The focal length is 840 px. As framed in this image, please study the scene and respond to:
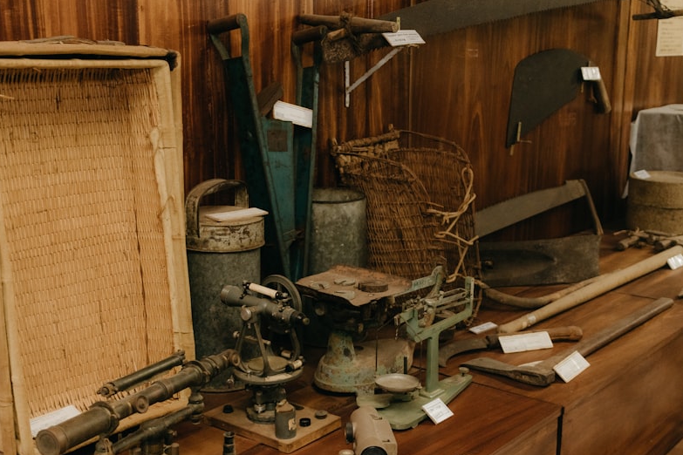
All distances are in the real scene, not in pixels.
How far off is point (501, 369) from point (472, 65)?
151 cm

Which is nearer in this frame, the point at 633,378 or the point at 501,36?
the point at 633,378

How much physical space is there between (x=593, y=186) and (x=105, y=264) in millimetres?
3087

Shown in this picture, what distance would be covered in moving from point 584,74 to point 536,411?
2333 millimetres

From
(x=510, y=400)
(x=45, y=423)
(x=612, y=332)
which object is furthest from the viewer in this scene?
(x=612, y=332)

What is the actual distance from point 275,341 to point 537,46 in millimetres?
1977

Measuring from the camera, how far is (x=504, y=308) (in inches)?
121

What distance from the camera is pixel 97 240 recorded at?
2010 millimetres

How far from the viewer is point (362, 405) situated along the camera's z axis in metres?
2.10

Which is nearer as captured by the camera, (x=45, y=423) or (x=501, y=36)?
(x=45, y=423)

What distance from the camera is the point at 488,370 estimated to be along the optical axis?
243 cm

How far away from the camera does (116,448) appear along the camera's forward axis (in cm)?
168

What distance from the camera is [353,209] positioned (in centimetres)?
265

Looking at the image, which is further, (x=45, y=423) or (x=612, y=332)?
(x=612, y=332)

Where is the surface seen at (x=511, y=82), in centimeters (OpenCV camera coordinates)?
(75, -64, 371)

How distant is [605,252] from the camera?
12.9ft

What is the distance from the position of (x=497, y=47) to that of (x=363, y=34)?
1230 millimetres

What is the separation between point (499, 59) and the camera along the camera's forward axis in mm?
3599

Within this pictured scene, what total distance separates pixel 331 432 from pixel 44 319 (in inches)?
28.1

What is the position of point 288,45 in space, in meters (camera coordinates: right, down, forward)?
(-0.17, -0.57, 2.64)

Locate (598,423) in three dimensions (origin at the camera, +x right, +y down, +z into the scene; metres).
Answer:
(0.75, 0.57, 2.40)

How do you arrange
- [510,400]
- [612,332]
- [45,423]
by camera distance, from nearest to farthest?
[45,423], [510,400], [612,332]

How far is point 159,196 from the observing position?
2029 mm
